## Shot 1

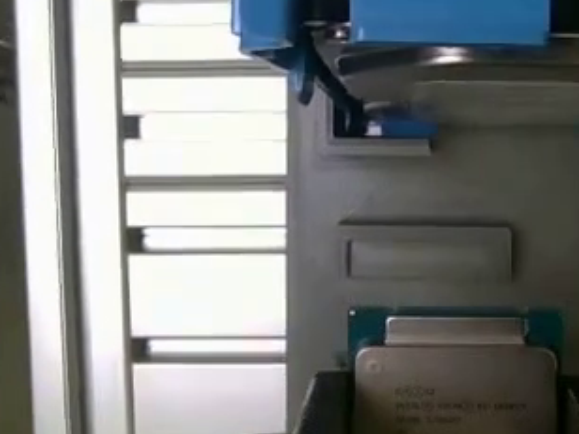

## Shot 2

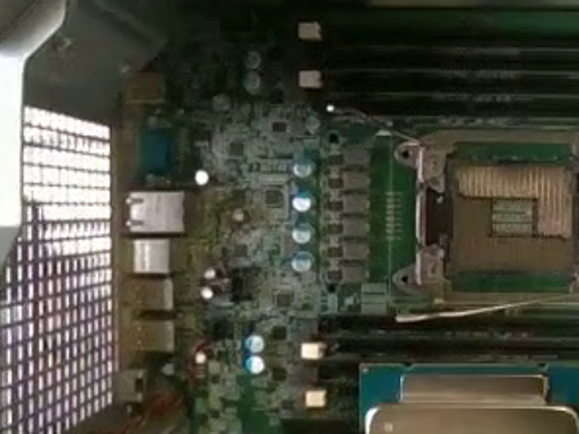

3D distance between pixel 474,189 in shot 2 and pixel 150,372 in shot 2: 163 millimeters.
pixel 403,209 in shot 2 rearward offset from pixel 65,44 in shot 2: 102 millimeters.
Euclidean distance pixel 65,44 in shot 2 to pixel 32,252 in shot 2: 63 millimeters.
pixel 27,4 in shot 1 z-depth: 267 millimeters.
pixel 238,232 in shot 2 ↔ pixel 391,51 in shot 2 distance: 106 millimeters.
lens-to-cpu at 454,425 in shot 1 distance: 137 millimeters.
